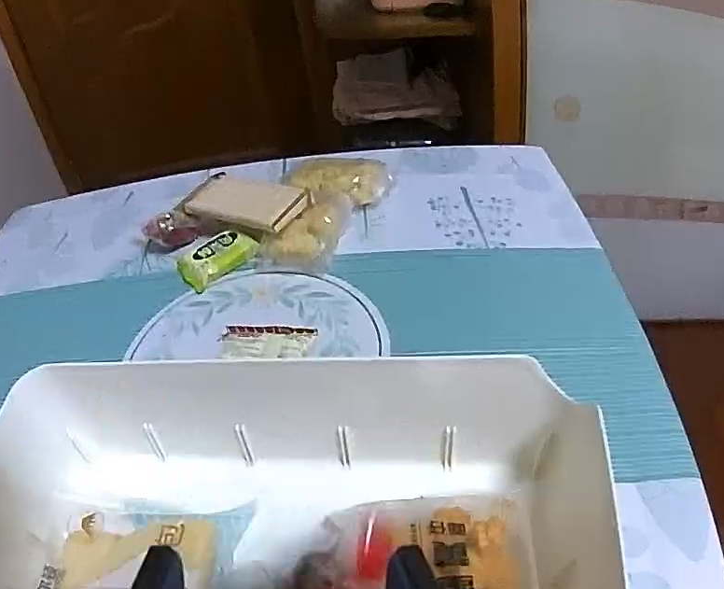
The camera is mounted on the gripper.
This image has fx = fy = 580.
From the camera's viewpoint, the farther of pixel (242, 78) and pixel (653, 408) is pixel (242, 78).
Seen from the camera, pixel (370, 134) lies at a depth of 1.29m.
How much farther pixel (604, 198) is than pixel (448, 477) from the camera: 0.79m.
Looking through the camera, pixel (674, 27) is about 0.86m away.
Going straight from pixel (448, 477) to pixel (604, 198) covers 0.97m.
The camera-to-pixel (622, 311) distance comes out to 0.42m.
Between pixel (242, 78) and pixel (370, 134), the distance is 0.52m.
